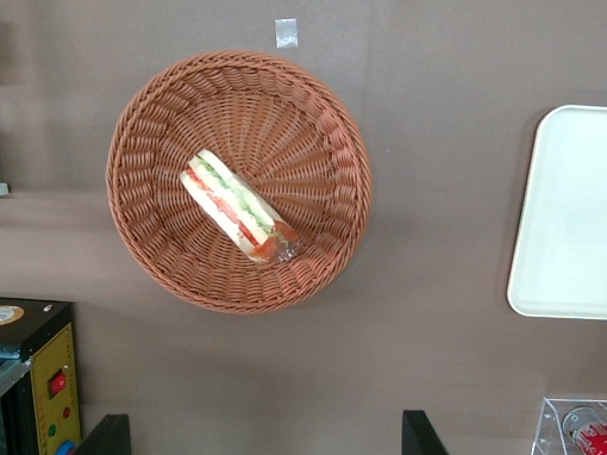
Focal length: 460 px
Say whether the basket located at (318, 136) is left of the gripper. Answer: Nope
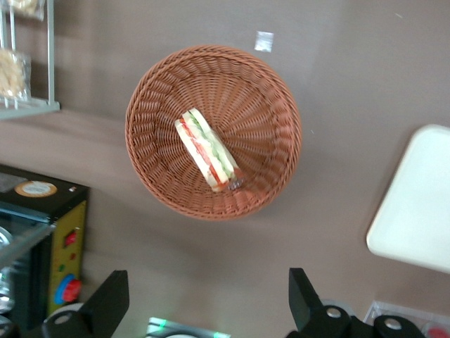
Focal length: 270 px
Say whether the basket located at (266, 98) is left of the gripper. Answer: Nope
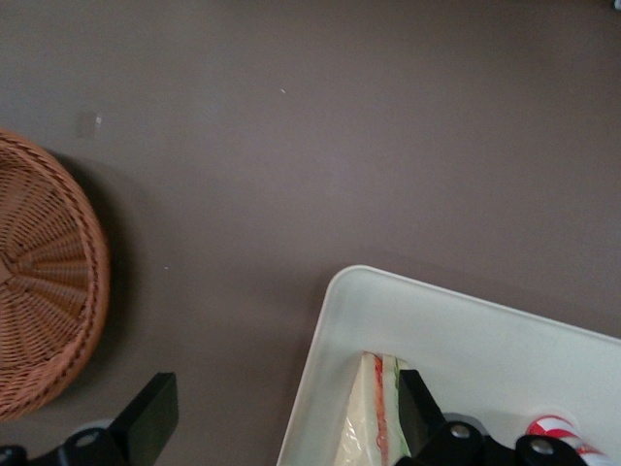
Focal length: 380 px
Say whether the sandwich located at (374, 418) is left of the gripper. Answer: Nope
